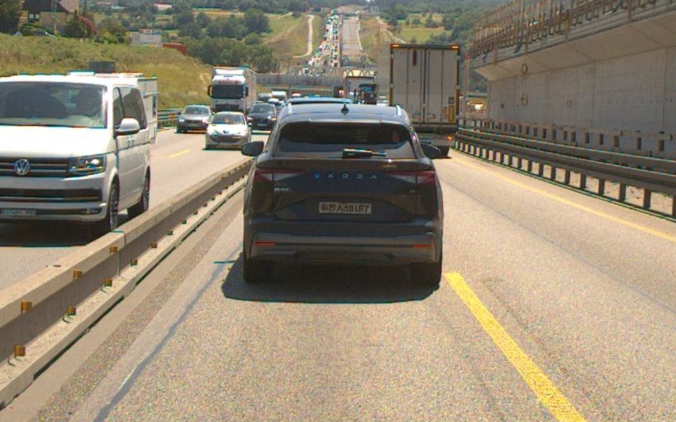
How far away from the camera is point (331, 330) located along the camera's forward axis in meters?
9.39

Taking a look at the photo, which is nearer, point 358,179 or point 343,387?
point 343,387

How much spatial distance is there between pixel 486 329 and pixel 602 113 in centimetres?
3724

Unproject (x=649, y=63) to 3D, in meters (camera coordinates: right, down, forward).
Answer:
(9.46, -4.25, 39.05)

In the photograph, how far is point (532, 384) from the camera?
7557 millimetres

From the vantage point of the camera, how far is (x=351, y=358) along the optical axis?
830cm

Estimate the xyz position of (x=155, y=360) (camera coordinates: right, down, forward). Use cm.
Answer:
(-112, 87, 805)

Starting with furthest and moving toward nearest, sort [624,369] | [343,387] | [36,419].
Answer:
[624,369] → [343,387] → [36,419]

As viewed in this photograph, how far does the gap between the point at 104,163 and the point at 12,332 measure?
916 centimetres

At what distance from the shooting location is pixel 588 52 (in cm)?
4595

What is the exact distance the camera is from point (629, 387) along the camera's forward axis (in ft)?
24.8

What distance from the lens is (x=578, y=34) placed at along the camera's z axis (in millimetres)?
44613

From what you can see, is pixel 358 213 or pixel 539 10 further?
pixel 539 10

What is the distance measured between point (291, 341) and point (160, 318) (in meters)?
1.30

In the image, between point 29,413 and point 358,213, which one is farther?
point 358,213

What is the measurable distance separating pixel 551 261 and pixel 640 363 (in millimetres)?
5920

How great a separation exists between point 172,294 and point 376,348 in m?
3.05

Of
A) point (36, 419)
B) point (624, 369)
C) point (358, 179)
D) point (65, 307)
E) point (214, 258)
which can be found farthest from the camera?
point (214, 258)

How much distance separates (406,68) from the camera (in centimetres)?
4740

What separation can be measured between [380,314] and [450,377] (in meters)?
2.46

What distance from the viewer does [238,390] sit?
7315 mm

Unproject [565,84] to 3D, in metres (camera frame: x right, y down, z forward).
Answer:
(9.38, -4.96, 53.01)

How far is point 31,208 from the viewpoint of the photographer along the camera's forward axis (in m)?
15.7
